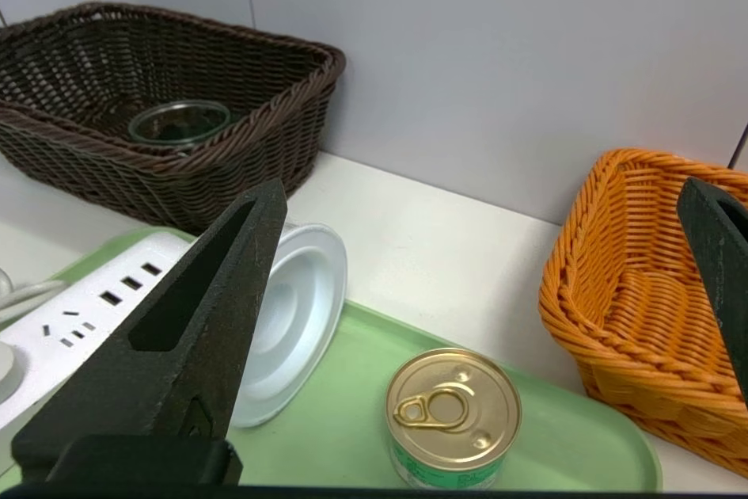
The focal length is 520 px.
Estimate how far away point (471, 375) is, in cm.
25.9
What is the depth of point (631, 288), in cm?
36.5
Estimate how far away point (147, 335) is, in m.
0.083
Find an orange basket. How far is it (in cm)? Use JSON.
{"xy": [664, 299], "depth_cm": 35.9}
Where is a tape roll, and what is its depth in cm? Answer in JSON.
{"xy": [298, 317], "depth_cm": 28.5}
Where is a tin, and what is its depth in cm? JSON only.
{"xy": [453, 413], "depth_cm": 24.5}
